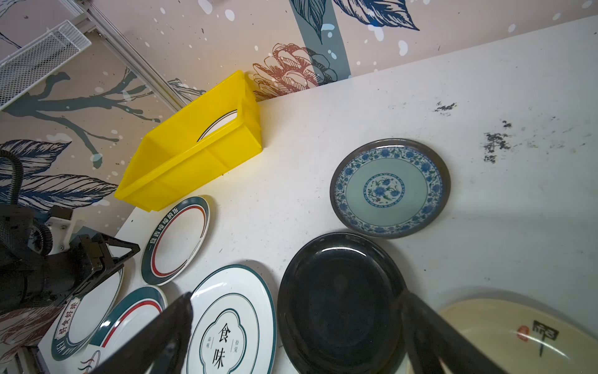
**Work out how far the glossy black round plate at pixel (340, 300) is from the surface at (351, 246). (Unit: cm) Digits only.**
6.0

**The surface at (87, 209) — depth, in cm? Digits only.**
59.7

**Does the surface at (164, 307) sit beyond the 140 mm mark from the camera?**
yes

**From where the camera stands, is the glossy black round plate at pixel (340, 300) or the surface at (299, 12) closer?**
glossy black round plate at pixel (340, 300)

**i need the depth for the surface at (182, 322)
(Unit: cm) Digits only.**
8.6

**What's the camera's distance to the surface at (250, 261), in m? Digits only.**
0.337

